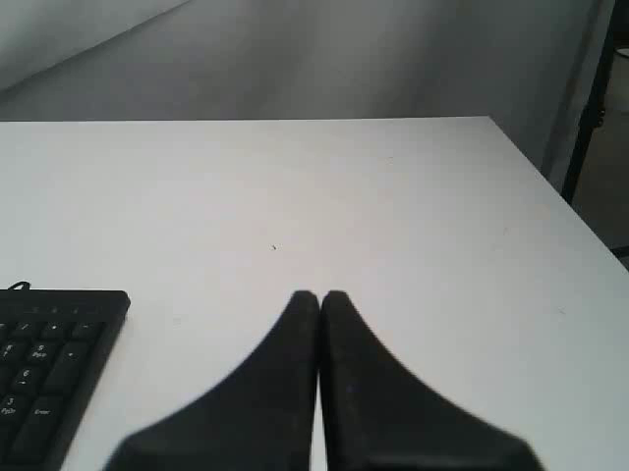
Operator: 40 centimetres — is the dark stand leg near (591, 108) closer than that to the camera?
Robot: no
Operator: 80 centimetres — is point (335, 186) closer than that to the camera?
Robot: yes
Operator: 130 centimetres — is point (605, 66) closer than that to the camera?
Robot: yes
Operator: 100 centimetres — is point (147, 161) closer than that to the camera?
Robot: yes
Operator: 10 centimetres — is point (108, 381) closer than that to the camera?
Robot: no
